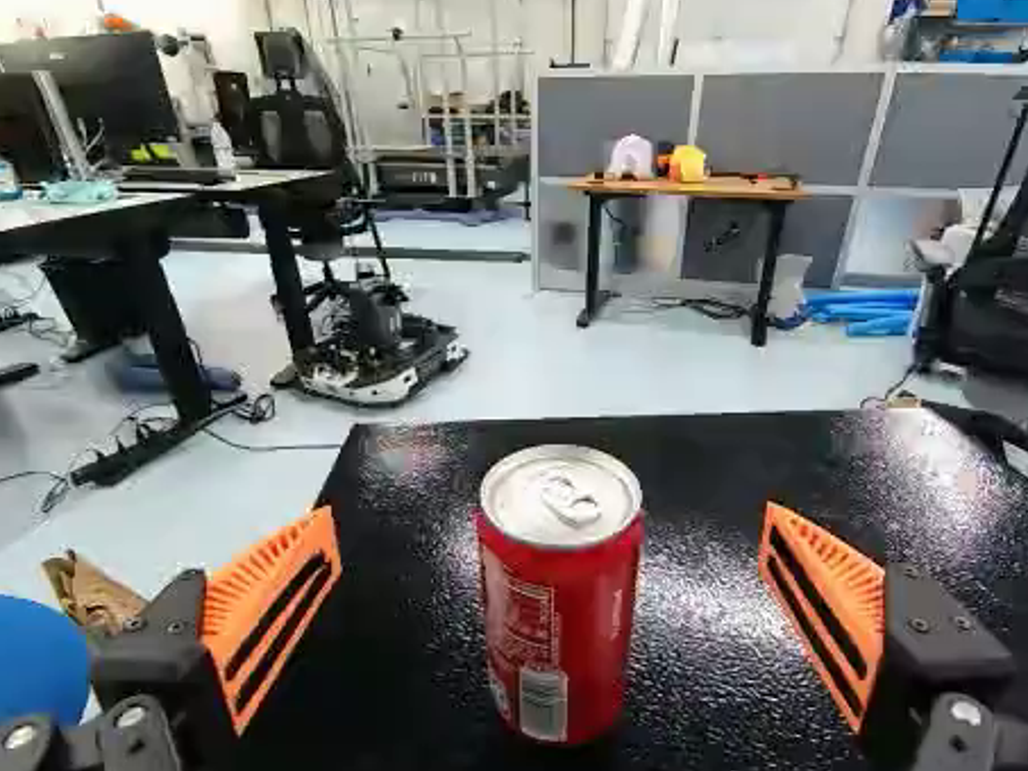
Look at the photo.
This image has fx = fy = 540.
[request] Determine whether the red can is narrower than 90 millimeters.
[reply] yes
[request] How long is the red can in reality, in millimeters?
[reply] 113
